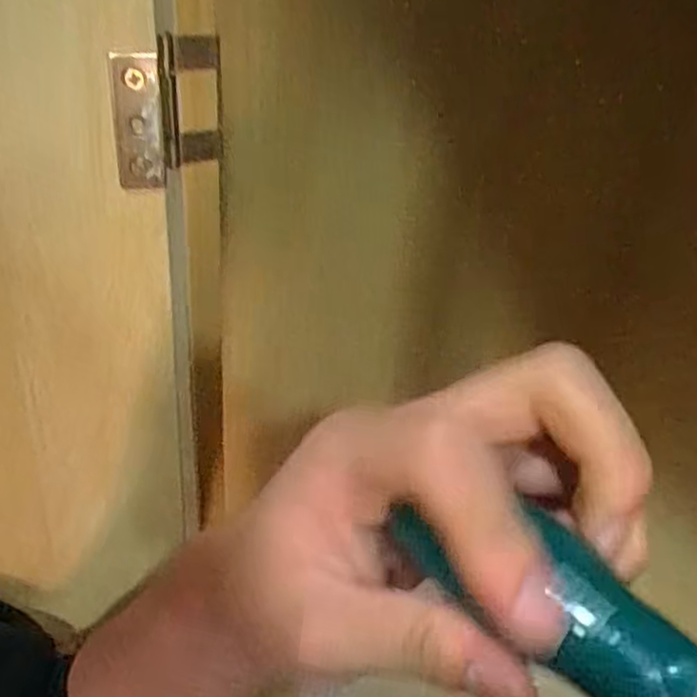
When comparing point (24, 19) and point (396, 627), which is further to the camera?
point (24, 19)

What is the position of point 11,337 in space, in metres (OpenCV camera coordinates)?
(-0.141, -0.005, 0.306)

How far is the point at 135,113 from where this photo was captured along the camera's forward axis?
0.886 ft

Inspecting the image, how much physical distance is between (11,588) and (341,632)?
0.26 meters

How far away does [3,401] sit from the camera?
1.052ft

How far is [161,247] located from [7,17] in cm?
9.8

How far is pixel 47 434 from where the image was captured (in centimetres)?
33.6

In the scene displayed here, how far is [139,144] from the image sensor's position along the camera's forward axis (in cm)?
27.3

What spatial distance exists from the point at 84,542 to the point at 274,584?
22.4 centimetres

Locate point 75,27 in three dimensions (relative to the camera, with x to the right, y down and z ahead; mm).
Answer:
(-92, -109, 246)

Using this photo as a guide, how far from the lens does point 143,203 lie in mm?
287

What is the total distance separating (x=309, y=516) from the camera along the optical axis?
0.18 meters

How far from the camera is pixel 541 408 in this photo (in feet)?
0.55

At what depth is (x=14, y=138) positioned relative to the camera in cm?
26.0

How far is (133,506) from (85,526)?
2.5 cm

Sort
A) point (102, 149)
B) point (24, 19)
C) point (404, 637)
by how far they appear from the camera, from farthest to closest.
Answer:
point (102, 149) > point (24, 19) > point (404, 637)

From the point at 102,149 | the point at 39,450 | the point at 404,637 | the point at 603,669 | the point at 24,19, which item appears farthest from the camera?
the point at 39,450

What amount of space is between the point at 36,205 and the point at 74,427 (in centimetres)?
11.0

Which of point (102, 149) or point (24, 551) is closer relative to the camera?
point (102, 149)

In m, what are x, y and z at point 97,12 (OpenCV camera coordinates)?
(-0.084, -0.113, 0.245)

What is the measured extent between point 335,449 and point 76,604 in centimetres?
28.6

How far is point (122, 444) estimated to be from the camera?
1.159 ft
